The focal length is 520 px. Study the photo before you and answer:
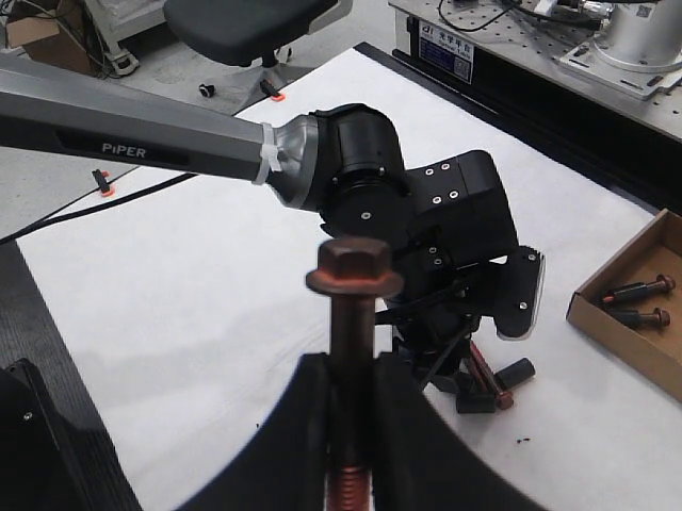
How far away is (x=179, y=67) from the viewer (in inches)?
83.11

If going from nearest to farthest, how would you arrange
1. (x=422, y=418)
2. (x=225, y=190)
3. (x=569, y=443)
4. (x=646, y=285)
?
1. (x=422, y=418)
2. (x=569, y=443)
3. (x=646, y=285)
4. (x=225, y=190)

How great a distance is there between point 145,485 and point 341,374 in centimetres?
47.0

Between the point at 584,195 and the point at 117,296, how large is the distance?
0.565 m

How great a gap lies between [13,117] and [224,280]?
0.378 metres

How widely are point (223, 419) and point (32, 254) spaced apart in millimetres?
365

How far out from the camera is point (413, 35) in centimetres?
83.2

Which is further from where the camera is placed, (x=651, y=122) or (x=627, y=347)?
(x=651, y=122)

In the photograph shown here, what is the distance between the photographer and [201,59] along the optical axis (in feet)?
6.983

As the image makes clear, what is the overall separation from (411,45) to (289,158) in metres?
0.620

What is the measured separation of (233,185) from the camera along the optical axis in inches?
27.95

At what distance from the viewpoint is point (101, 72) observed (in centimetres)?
213.3

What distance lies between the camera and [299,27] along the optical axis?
1.533m

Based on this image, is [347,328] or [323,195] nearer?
[347,328]

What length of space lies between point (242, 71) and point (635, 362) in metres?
1.847

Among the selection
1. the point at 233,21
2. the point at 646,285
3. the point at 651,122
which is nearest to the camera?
the point at 646,285

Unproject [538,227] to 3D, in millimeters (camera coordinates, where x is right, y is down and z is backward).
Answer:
(220, -4, -604)

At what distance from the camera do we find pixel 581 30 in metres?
0.714

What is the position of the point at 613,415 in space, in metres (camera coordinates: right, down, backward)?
(0.237, 0.165, -0.470)

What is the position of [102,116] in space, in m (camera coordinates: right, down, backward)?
(-0.125, -0.058, -0.268)

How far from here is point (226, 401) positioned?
52.2 centimetres

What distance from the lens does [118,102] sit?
27.4 cm
